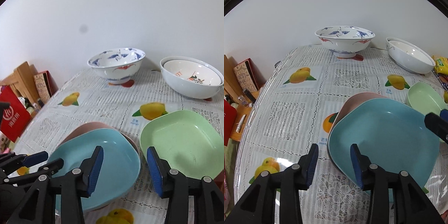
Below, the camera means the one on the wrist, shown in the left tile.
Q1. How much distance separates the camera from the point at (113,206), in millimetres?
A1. I'd say 132 millimetres.

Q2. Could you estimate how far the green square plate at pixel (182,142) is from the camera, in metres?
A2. 0.182 metres, roughly.

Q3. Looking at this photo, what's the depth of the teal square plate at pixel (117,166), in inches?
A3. Its depth is about 6.6 inches.

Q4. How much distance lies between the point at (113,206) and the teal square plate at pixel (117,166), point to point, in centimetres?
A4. Around 6.5 centimetres.

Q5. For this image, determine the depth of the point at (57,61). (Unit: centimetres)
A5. Somewhere near 56.0 centimetres.

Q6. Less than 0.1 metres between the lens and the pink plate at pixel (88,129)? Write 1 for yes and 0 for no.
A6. 0

